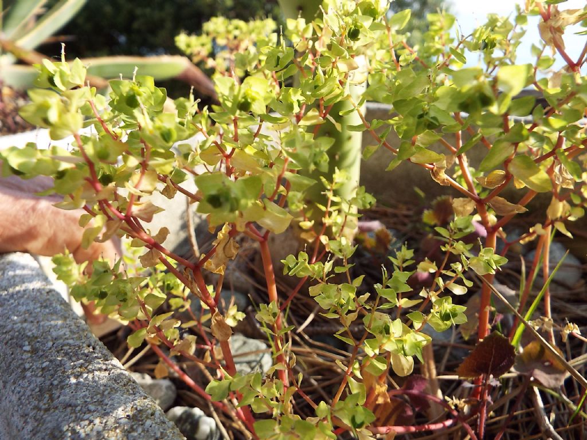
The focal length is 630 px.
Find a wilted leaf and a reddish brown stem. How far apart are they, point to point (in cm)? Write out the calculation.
Wilted leaf: at (489, 358), depth ≈ 24.3 cm
Reddish brown stem: at (274, 298), depth ≈ 24.6 cm
Difference in the image plane ≈ 8.5 cm
Depth difference = 24.6 - 24.3 = 0.3 cm
Straight-line distance = √(difference in the image plane² + depth difference²) = √(8.5² + 0.3²) = 8.5 cm
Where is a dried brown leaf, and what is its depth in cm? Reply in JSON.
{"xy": [541, 365], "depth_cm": 26.5}
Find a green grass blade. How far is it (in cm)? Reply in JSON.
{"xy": [535, 303], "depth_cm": 25.5}
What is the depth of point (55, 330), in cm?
24.5
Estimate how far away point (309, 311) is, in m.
0.375
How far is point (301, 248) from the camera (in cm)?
36.9
